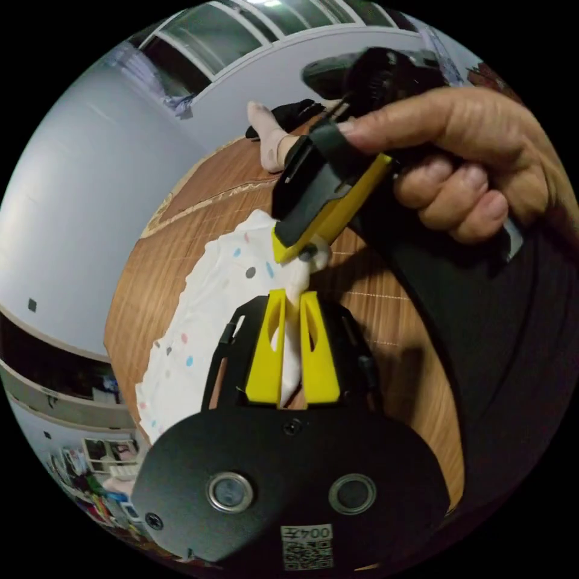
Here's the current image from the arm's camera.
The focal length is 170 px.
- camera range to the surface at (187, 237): 60.7 centimeters.
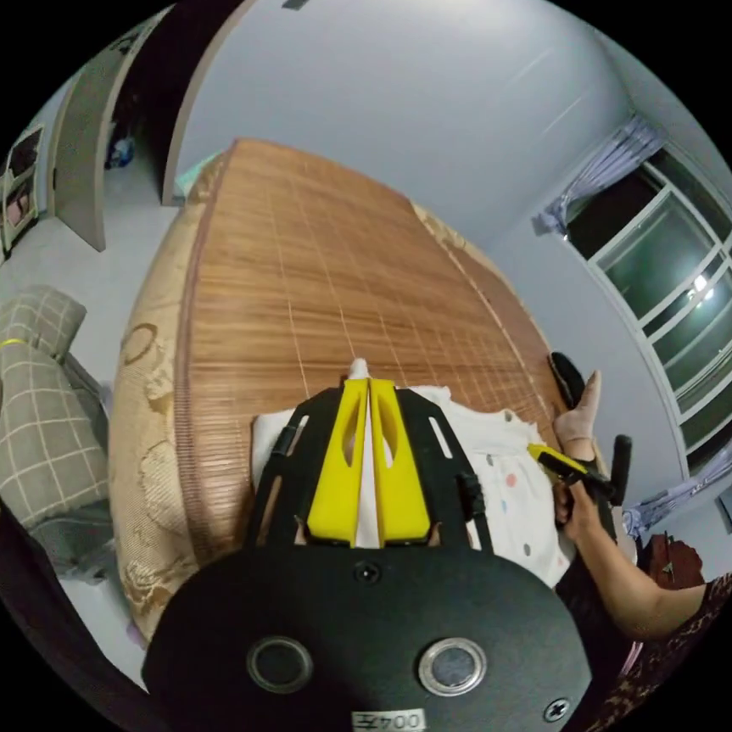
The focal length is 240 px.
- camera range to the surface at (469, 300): 75.5 centimeters.
